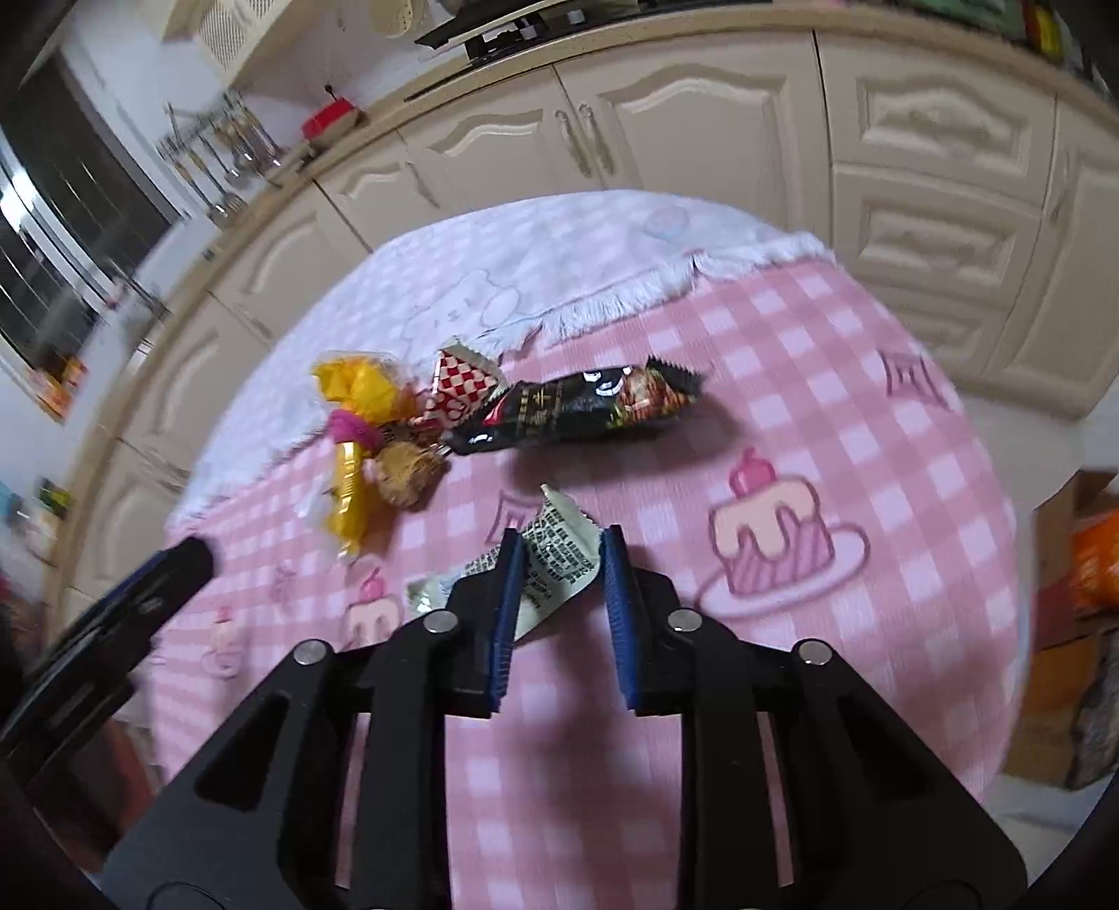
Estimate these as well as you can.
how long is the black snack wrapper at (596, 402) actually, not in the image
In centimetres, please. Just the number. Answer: 8.8
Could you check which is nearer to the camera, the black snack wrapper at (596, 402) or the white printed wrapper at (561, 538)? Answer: white printed wrapper
